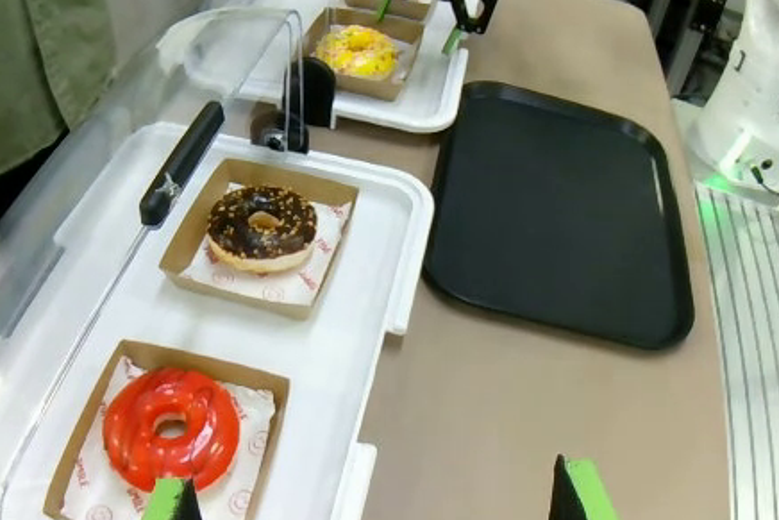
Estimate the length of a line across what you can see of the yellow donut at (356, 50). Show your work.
Actual size: about 9.4 cm
Endpoints: (316, 45), (396, 56)
Size in the image = sqrt((396 - 316)^2 + (56 - 45)^2) = 81 px
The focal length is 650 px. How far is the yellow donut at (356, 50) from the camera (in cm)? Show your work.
Depth = focal length * actual size / size in the image = 650 * 9.4 / 81 = 75.4 cm
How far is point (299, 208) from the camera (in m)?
0.557
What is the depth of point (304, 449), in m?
0.444
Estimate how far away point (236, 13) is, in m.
0.491
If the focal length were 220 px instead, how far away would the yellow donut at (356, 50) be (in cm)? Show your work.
Depth = focal length * actual size / size in the image = 220 * 9.4 / 81 = 25.5 cm
